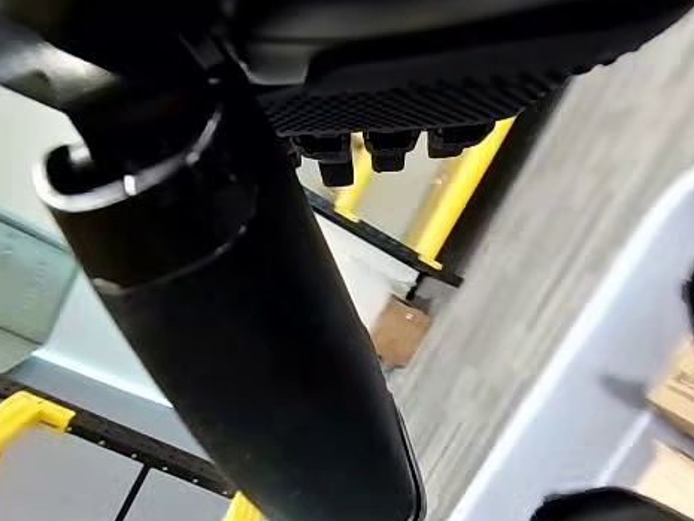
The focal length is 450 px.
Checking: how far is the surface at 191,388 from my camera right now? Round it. Roughly 6 cm
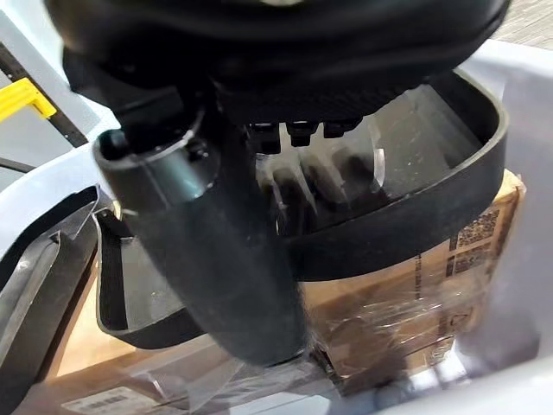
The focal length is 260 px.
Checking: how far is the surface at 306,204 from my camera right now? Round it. Roughly 16 cm
